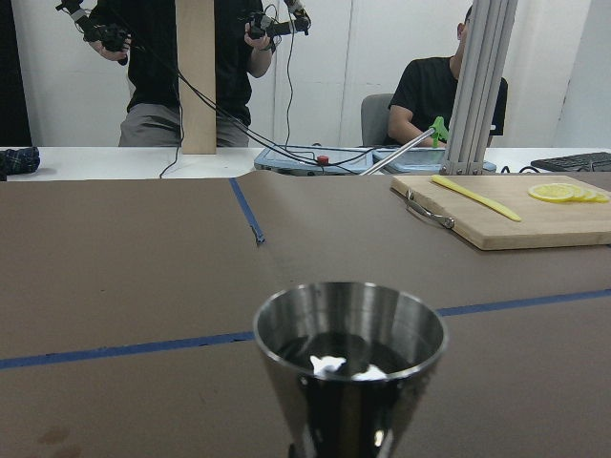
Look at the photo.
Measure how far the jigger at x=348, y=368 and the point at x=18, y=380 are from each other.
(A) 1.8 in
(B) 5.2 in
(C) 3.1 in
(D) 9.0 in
(D) 9.0 in

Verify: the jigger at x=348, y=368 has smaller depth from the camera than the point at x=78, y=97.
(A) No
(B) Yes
(B) Yes

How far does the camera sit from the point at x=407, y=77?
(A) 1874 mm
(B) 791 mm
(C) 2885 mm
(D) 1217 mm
(A) 1874 mm

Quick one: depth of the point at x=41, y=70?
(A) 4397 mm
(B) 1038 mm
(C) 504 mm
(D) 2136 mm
(D) 2136 mm

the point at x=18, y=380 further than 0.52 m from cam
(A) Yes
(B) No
(B) No

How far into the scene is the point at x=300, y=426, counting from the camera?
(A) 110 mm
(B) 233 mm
(A) 110 mm

